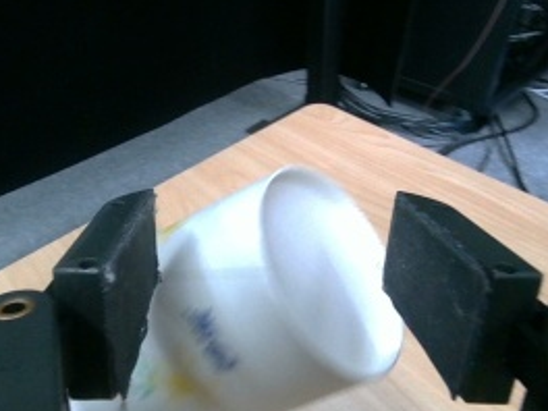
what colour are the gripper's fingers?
the gripper's fingers are black.

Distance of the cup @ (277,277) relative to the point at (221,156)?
0.41 meters

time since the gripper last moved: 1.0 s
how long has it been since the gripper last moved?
1.0 s

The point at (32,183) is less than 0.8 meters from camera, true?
no

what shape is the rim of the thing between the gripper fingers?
round

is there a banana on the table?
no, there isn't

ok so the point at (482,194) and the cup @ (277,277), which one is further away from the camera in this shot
the point at (482,194)

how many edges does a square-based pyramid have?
eight

